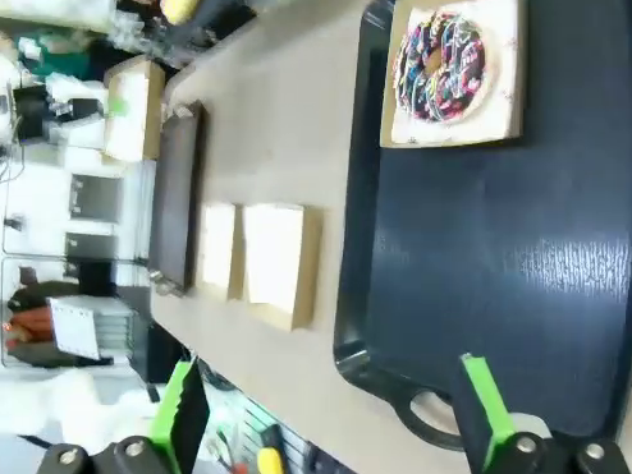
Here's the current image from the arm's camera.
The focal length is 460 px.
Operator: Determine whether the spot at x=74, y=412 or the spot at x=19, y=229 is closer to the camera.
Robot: The spot at x=74, y=412.
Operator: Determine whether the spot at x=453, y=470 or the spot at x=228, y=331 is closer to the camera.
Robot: The spot at x=453, y=470.
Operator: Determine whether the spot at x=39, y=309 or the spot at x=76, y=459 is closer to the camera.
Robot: The spot at x=76, y=459.
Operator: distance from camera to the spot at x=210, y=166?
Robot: 32.8 inches.
